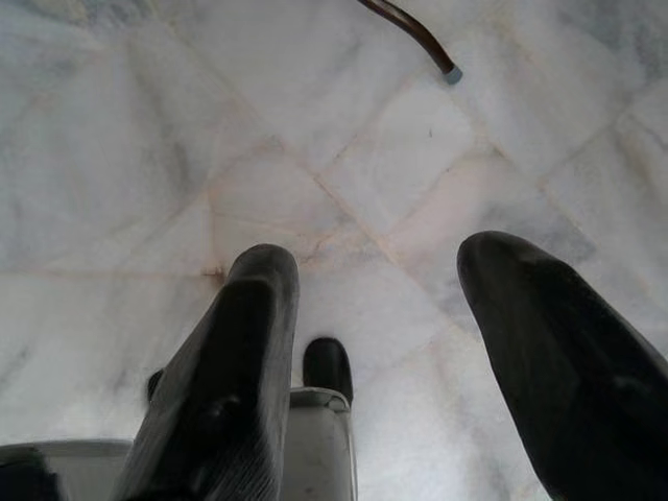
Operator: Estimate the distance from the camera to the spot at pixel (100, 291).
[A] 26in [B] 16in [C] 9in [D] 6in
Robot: A
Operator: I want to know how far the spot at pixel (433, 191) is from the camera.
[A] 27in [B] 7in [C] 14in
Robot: A
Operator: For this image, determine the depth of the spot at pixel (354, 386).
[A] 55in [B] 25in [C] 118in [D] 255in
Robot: B
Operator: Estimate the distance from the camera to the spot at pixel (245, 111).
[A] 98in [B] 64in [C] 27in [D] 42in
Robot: C
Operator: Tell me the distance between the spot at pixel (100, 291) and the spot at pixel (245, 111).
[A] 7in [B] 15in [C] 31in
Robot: B
